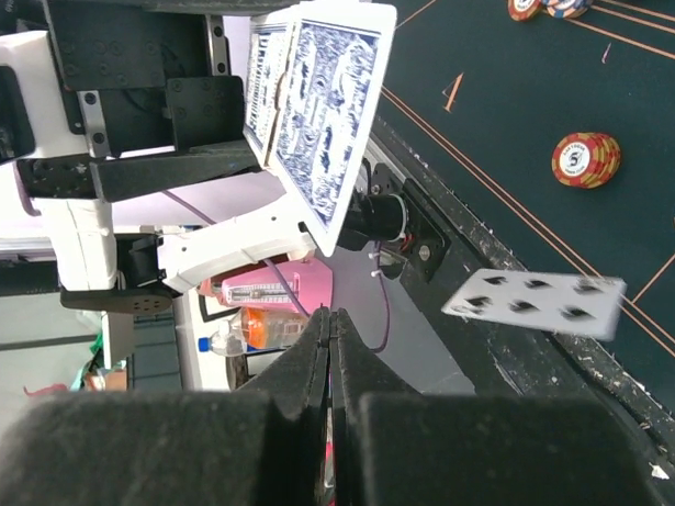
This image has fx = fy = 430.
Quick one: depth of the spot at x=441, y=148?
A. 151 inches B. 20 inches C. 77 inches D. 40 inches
B
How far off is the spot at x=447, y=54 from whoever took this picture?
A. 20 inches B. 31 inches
A
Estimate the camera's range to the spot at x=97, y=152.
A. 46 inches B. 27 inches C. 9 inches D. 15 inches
C
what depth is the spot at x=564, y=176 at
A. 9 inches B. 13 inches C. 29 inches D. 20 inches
B
